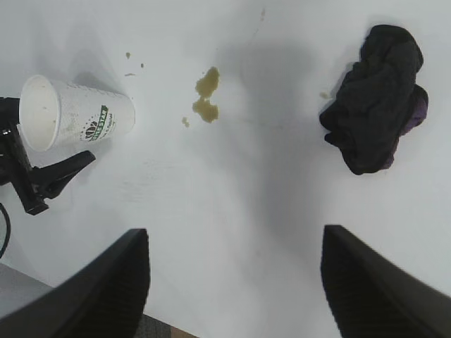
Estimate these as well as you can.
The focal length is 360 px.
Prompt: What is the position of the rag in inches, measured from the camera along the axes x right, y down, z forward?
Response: (4.3, -1.8, 10.7)

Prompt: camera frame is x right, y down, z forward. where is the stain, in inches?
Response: (-1.0, -2.9, 16.3)

